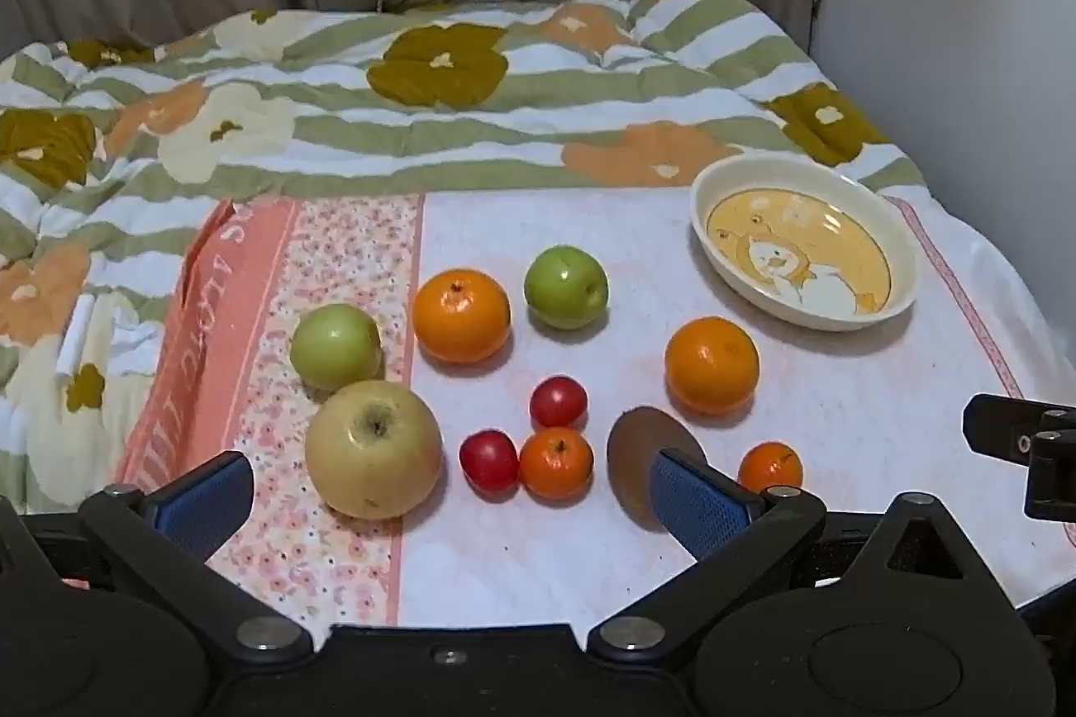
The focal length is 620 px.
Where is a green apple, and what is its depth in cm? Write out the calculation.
Pixel: (564, 281)
Edges: (566, 245), (566, 330)
Size in pixels = 330 - 245 = 85 px
Actual size ≈ 5.3 cm
Distance = focal length · actual size / size in pixels = 620 · 5.3 / 85 = 38.7 cm
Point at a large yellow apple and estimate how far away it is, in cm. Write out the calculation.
Pixel: (375, 441)
Edges: (373, 381), (373, 519)
Size in pixels = 519 - 381 = 138 px
Actual size ≈ 7.0 cm
Distance = focal length · actual size / size in pixels = 620 · 7.0 / 138 = 31.4 cm
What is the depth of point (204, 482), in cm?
11.8
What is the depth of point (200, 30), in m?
1.39
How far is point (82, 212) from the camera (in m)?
0.88
